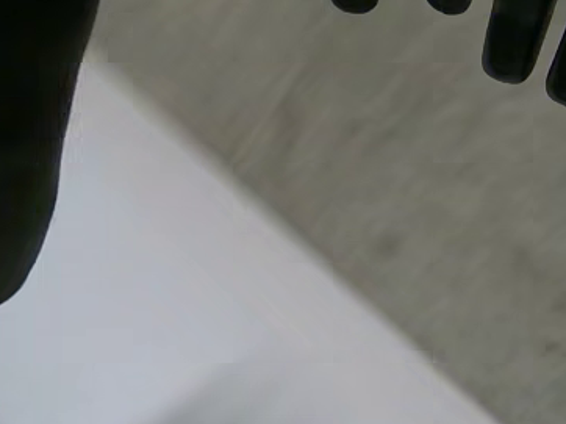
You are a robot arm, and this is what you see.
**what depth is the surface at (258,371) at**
49.3 centimeters

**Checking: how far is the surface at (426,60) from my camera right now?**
64.2 centimeters

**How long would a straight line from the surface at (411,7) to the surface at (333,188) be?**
21.3 centimeters

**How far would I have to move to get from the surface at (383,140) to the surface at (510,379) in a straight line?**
29.7 centimeters

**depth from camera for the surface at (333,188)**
70.9 centimeters

